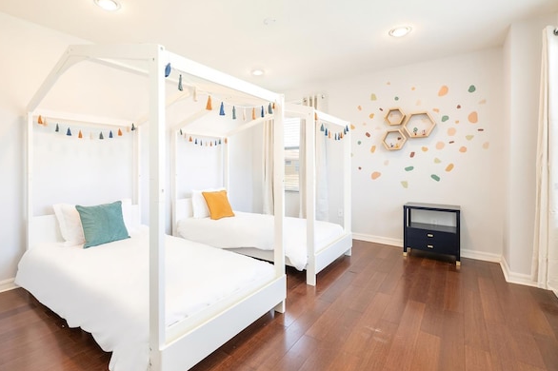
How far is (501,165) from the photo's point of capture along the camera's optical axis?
318 centimetres

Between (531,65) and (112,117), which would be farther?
(112,117)

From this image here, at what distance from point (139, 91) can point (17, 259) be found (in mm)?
2173

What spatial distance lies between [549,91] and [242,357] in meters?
3.17

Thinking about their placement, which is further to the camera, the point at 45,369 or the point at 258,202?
the point at 258,202

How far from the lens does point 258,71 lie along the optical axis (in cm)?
389

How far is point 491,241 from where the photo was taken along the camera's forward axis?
326 cm

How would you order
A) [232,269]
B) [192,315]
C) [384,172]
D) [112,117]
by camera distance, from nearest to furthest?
[192,315], [232,269], [112,117], [384,172]

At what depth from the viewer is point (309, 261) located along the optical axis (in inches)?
106

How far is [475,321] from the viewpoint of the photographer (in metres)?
2.00

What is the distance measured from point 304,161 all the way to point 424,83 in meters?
1.98

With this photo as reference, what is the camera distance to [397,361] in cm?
160

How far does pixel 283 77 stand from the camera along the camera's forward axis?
4146 millimetres

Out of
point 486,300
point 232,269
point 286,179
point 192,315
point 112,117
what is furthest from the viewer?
point 286,179

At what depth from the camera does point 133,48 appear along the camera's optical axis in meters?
1.36

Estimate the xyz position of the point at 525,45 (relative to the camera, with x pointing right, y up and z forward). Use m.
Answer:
(2.40, 1.37, 2.58)

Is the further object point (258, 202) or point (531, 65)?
point (258, 202)

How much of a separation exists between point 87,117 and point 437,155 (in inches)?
164

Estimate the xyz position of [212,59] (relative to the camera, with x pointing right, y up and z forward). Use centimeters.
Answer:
(-84, 161, 345)

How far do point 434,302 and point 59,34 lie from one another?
4421 mm

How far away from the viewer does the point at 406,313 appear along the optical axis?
212cm

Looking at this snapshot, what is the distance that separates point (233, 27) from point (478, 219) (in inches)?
142

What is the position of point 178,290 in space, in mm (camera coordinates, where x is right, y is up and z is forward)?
(-607, -638, 1641)
